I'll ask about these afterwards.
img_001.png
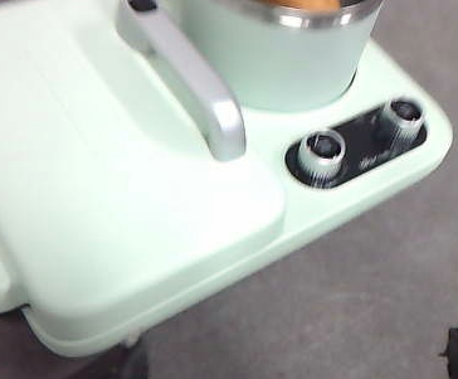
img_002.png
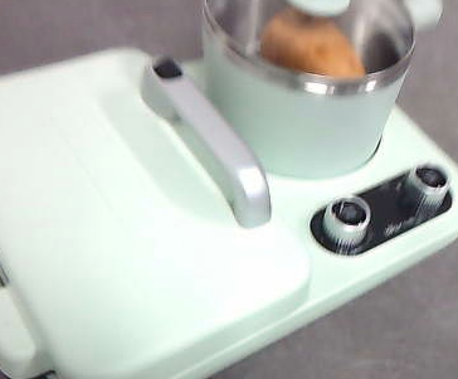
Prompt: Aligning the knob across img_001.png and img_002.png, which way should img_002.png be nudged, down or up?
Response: Up

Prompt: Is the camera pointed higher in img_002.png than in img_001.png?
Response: Yes

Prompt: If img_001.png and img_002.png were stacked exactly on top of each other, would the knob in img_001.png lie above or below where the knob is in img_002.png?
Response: Above

